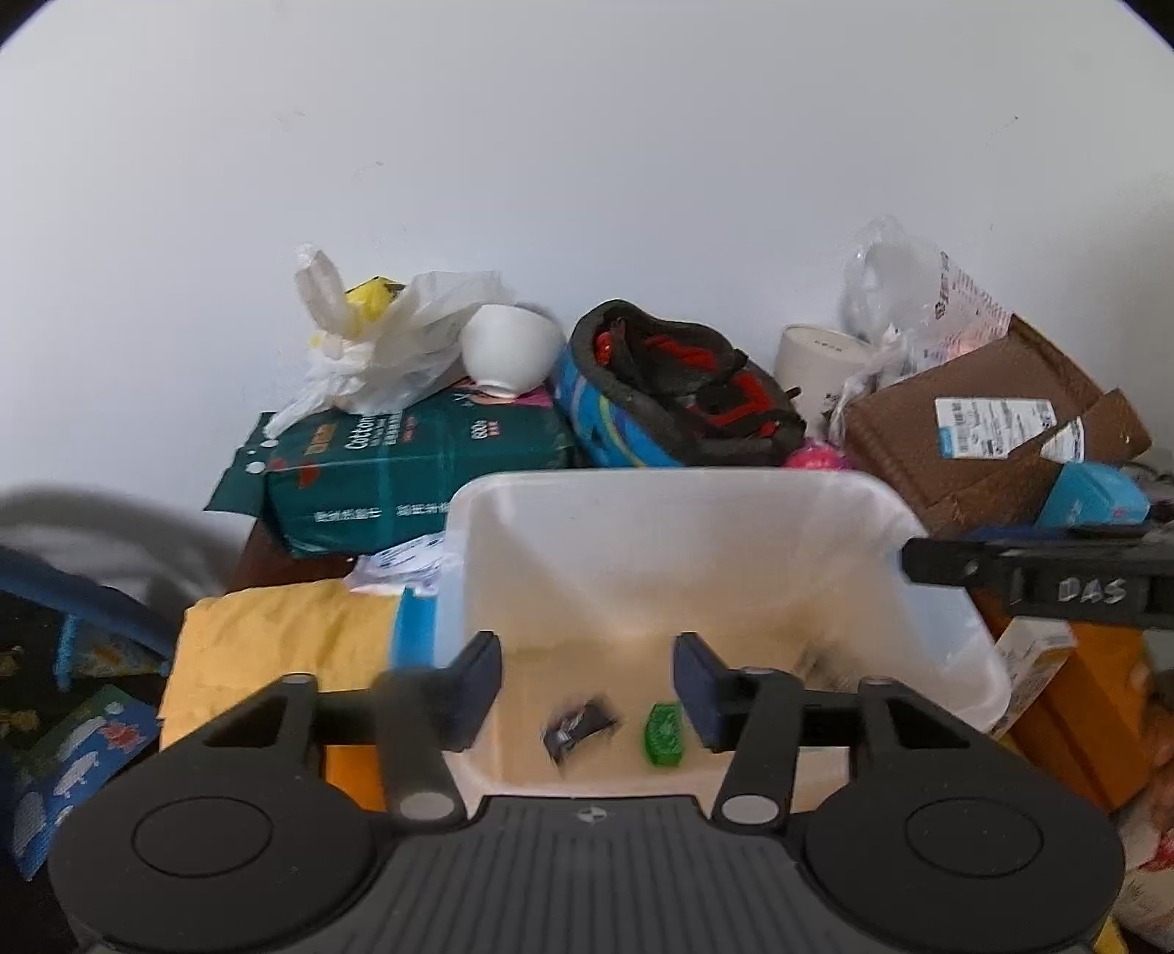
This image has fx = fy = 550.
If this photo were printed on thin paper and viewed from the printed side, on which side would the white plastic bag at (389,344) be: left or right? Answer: Left
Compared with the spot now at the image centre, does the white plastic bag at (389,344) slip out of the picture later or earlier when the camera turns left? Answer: Later
